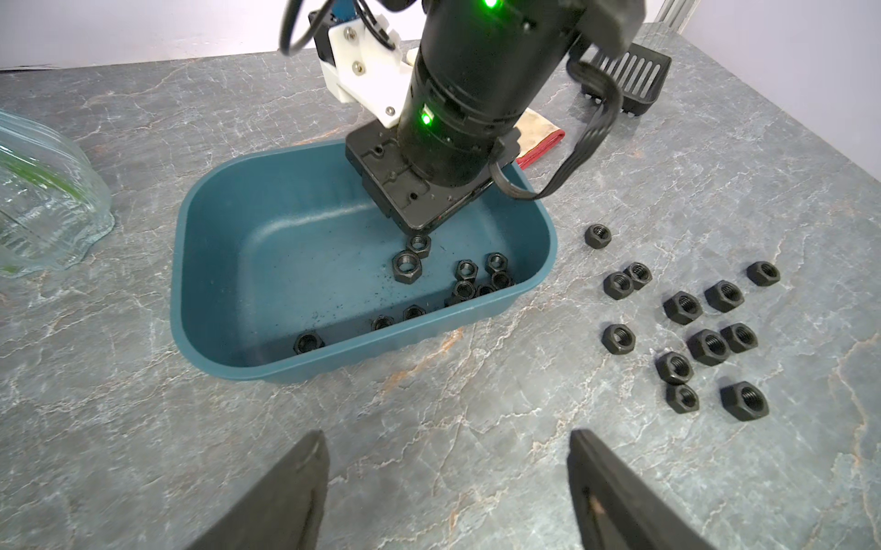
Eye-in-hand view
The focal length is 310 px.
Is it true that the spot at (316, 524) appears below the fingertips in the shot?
yes

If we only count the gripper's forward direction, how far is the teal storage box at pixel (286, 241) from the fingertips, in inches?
7.6 inches

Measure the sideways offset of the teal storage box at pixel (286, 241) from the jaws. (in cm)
13.9 centimeters to the left

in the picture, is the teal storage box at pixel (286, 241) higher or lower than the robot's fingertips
higher

